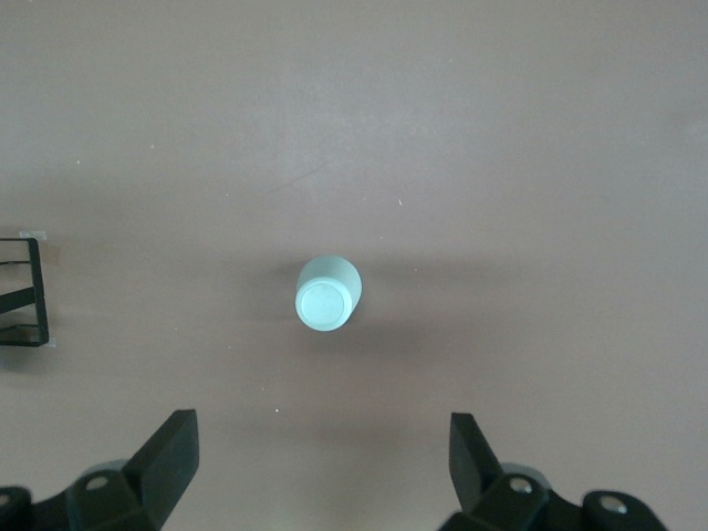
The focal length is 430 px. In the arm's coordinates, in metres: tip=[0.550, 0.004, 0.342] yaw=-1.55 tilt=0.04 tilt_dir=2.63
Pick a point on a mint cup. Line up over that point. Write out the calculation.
Mint cup: pixel (328, 295)
Spot straight below the gripper: (348, 286)
Offset right in the image ≈ -0.020 m
Offset up in the image ≈ -0.007 m
Image right, in the arm's axes = (cos(yaw), sin(yaw)) = (cos(-1.55), sin(-1.55)) = (0.021, -1.000)
Image up, in the arm's axes = (-sin(yaw), cos(yaw)) = (1.000, 0.021)
Move = offset right × image right + offset up × image up = -0.020 × (0.021, -1.000) + (-0.007) × (1.000, 0.021) = (-0.007, 0.020) m
New position = tip + move = (0.550, 0.004) + (-0.007, 0.020) = (0.543, 0.024) m
Length of the move = √((-0.007)² + 0.020²) = 0.021 m
Lined up before moving (within 0.02 m)? 0.021 ≥ 0.02, so no
